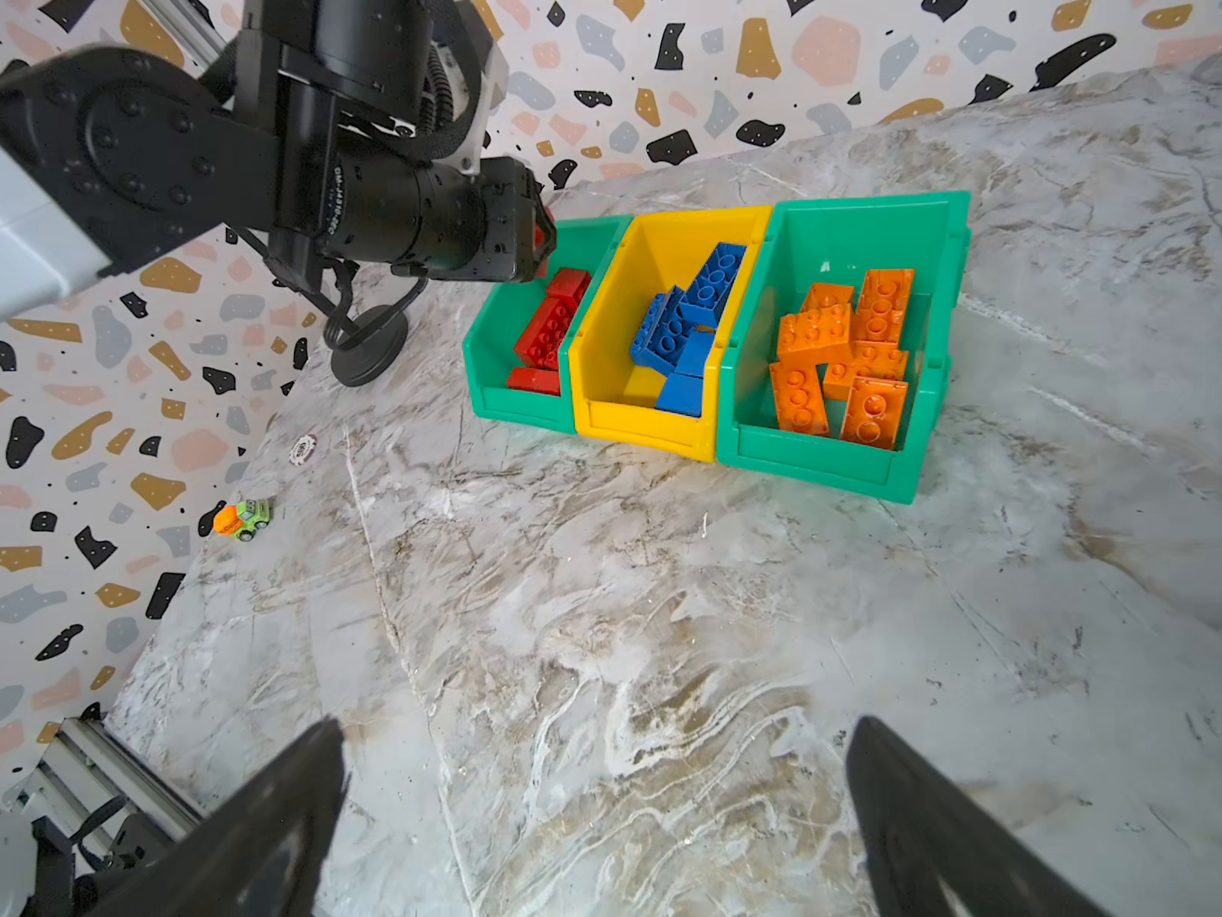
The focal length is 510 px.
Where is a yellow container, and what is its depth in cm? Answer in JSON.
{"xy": [665, 246], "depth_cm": 44.6}
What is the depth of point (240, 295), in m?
0.71
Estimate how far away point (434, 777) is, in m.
0.37
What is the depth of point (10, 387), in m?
0.54
